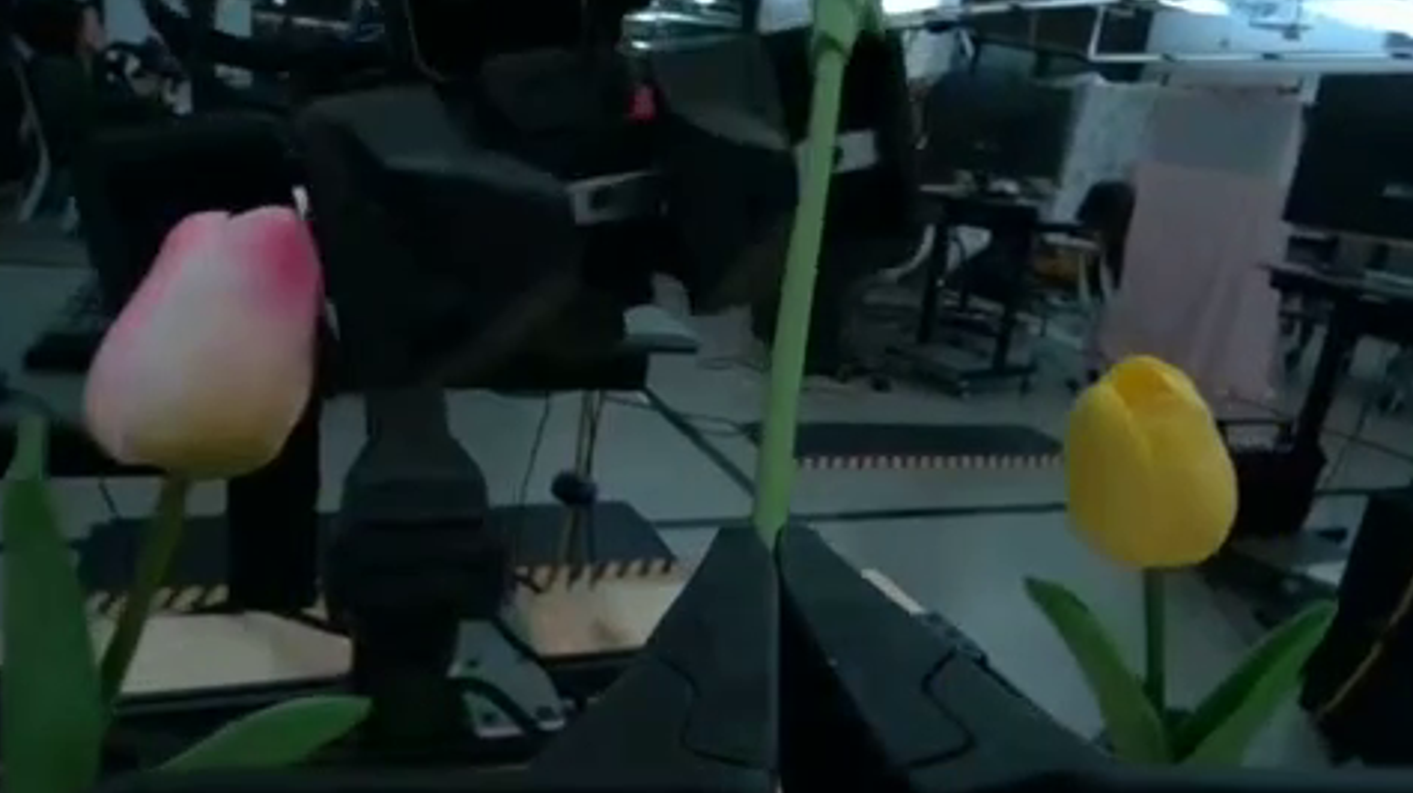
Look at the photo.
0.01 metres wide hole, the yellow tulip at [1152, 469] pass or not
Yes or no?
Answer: No.
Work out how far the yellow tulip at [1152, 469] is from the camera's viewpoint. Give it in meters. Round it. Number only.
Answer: 0.21
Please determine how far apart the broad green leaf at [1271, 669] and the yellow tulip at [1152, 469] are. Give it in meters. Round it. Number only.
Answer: 0.07
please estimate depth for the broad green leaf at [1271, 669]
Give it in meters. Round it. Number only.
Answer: 0.23
